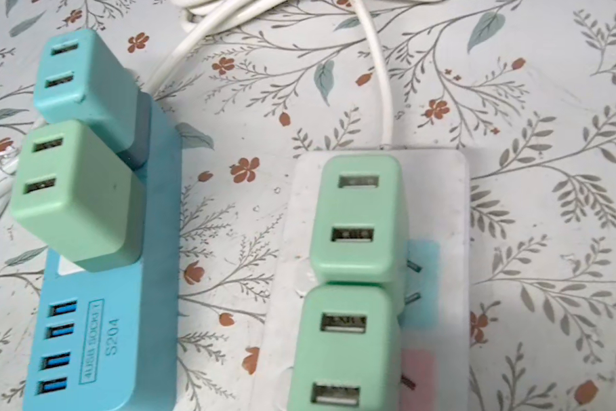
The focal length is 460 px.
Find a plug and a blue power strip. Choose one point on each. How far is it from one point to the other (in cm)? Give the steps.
Plug: at (344, 392), depth ≈ 11.9 cm
Blue power strip: at (100, 375), depth ≈ 18.1 cm
Difference across the image ≈ 9.7 cm
Depth difference = 18.1 - 11.9 = 6.2 cm
Total distance = √(difference across the image² + depth difference²) = √(9.7² + 6.2²) = 11.5 cm
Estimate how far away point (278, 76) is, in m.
0.276
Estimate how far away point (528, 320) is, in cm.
19.1
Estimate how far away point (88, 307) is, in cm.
19.5
